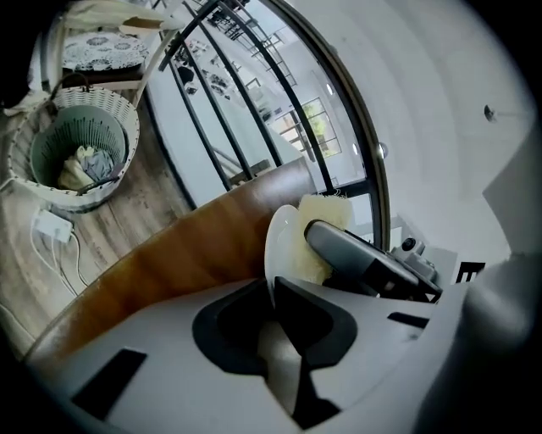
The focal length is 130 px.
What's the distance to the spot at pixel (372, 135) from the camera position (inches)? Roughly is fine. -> 14 in.
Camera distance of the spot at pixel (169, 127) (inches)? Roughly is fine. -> Its depth is about 23 in.
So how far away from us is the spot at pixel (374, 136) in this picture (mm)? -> I'd say 344 mm.
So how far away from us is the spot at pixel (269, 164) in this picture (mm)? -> Maybe 1988 mm.
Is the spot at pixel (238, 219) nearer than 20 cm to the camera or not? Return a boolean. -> true
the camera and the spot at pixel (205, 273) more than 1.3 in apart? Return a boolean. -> true
